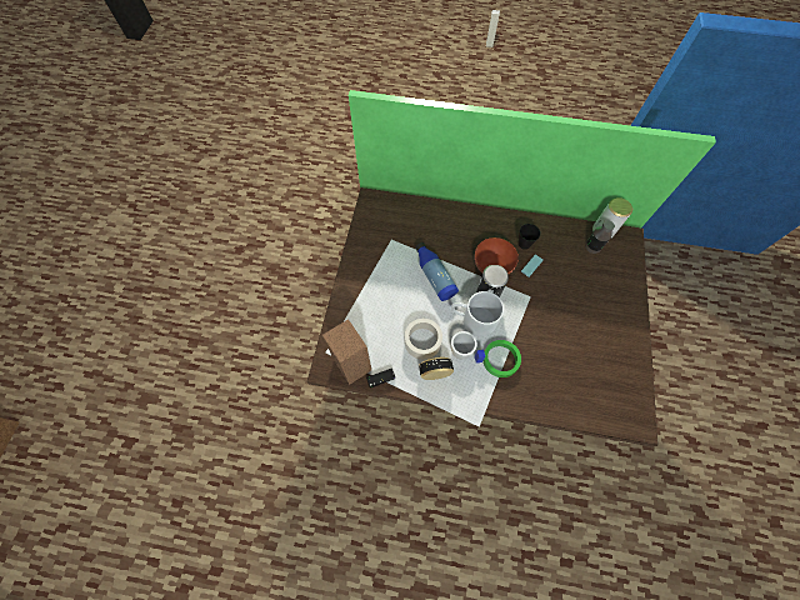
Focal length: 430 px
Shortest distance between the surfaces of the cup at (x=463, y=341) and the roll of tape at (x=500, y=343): 3.0 cm
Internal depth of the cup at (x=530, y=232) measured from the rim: 5.7 cm
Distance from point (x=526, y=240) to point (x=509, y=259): 7.2 cm
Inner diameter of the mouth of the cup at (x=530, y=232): 5.7 cm
